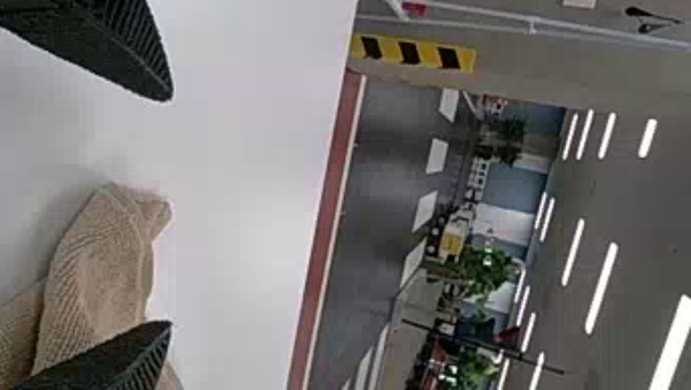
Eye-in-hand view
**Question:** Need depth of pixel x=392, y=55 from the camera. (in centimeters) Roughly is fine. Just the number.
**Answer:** 212

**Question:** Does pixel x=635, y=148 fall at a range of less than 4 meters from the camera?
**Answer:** No.

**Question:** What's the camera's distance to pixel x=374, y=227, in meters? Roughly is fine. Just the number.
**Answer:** 4.41

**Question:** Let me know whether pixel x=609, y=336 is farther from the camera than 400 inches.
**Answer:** No.

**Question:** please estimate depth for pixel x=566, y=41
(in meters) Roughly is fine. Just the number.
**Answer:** 1.86

